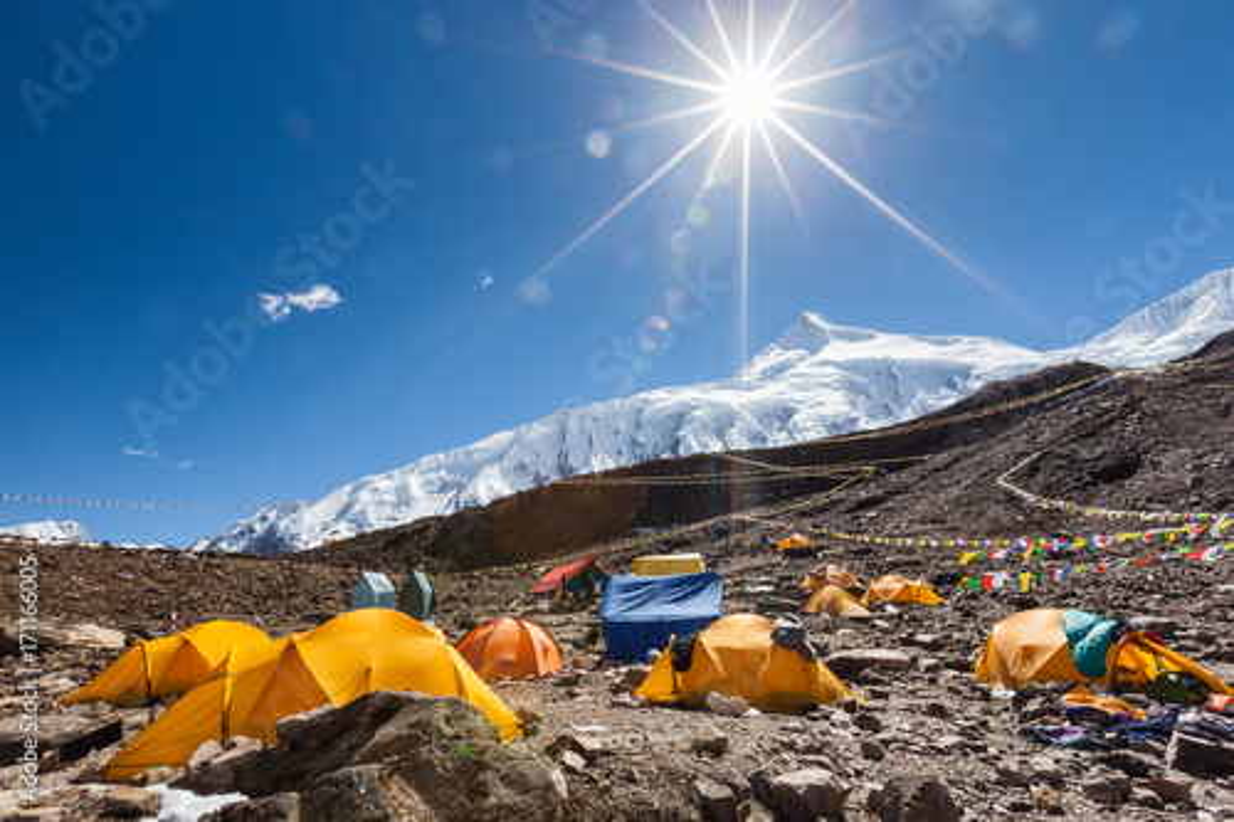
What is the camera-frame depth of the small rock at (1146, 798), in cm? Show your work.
Edges: (1129, 796), (1164, 804)
Physical size parallel to the image plane ≈ 31.6 cm
Apparent size = √((1164 - 1129)² + (804 - 796)²) = 36 px
Focal length ≈ 600 px
Depth = focal length × physical size / apparent size = 600 × 31.6 / 36 = 526.7 cm
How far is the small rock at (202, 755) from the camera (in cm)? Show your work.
Edges: (185, 768), (220, 744)
Physical size parallel to the image plane ≈ 35.4 cm
Apparent size = √((220 - 185)² + (768 - 744)²) = 42 px
Depth = focal length × physical size / apparent size = 600 × 35.4 / 42 = 505.7 cm
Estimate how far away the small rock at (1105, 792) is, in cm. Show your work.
Edges: (1080, 785), (1124, 794)
Physical size parallel to the image plane ≈ 39.6 cm
Apparent size = √((1124 - 1080)² + (794 - 785)²) = 45 px
Depth = focal length × physical size / apparent size = 600 × 39.6 / 45 = 528.0 cm
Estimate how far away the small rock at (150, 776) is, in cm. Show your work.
Edges: (130, 782), (174, 771)
Physical size parallel to the image plane ≈ 40.7 cm
Apparent size = √((174 - 130)² + (782 - 771)²) = 45 px
Depth = focal length × physical size / apparent size = 600 × 40.7 / 45 = 542.7 cm
